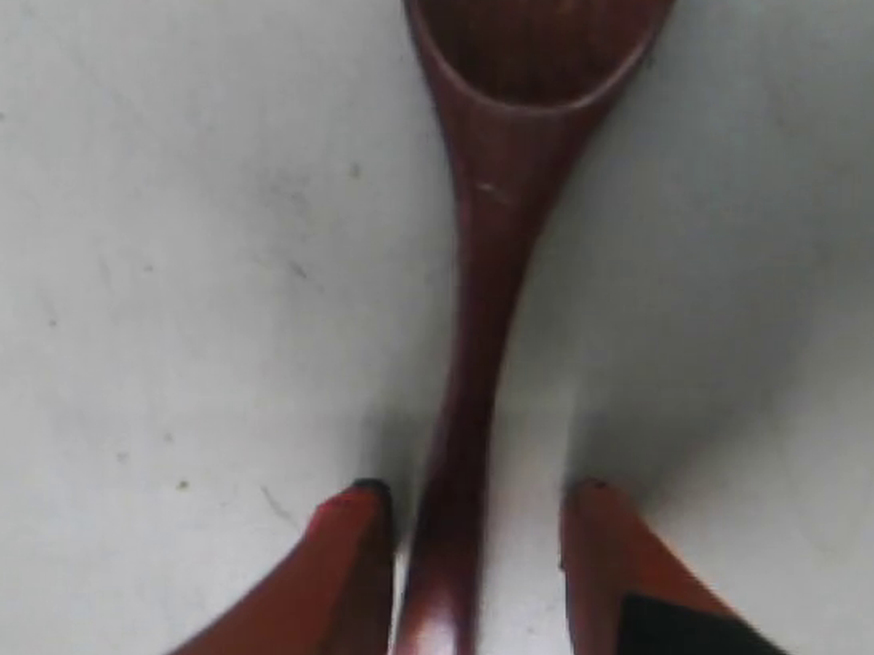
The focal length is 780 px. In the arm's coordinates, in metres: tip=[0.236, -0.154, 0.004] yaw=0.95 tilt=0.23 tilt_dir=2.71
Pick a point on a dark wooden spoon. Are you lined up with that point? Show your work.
Dark wooden spoon: pixel (528, 59)
Where the gripper would land: (488, 531)
Gap right in the image ≈ 0.005 m
Gap up in the image ≈ 0.069 m
Image right, in the arm's axes = (cos(yaw), sin(yaw)) = (cos(0.95), sin(0.95)) = (0.582, 0.813)
Image up, in the arm's axes = (-sin(yaw), cos(yaw)) = (-0.813, 0.582)
Move = gap right × image right + gap up × image up = 0.005 × (0.582, 0.813) + 0.069 × (-0.813, 0.582) = (-0.053, 0.044) m
Target = tip + move = (0.236, -0.154) + (-0.053, 0.044) = (0.183, -0.110) m
Length of the move = √((-0.053)² + 0.044²) = 0.069 m
Lined up (within 0.02 m)? 0.069 ≥ 0.02, so no
